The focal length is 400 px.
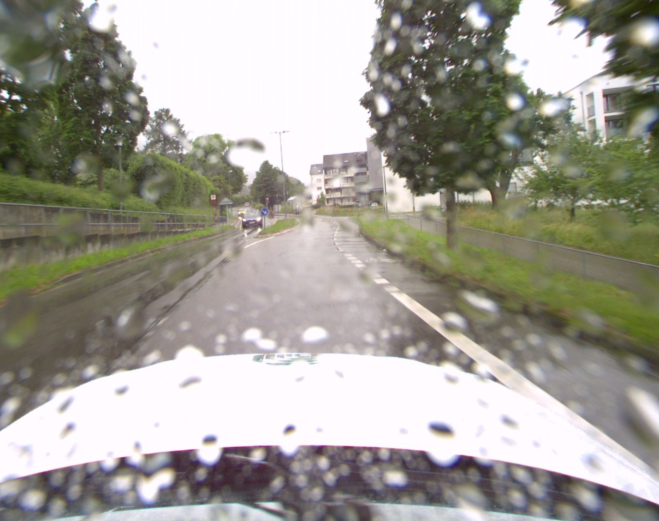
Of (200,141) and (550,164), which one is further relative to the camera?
(200,141)

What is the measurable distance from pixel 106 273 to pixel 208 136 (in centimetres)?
6813

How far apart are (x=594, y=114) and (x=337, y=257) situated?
1938 inches

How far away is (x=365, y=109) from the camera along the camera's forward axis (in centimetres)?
1294

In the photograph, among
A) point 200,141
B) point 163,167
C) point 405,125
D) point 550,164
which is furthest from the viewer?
point 200,141

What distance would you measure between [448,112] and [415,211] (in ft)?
121

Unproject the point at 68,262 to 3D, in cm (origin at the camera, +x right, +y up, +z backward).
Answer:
(-739, -9, -1057)

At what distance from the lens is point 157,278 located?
30.8ft

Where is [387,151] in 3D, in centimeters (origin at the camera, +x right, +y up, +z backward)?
(179, 351, -1294)

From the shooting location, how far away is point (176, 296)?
7182 mm

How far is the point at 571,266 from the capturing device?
1527 cm

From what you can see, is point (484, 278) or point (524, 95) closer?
point (484, 278)

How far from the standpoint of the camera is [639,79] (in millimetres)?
4406

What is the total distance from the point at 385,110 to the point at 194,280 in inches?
334

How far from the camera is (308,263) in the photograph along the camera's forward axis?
11.1m

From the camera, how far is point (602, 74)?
552 centimetres

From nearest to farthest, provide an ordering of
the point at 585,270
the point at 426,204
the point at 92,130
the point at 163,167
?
the point at 585,270, the point at 92,130, the point at 163,167, the point at 426,204

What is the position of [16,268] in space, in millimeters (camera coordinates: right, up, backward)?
(-7794, -240, -9176)

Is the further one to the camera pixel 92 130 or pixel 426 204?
pixel 426 204

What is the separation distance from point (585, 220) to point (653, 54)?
23.7 metres

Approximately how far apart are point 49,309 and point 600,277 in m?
16.6

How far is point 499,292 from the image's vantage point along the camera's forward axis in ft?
22.9

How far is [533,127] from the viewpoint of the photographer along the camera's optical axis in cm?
3231
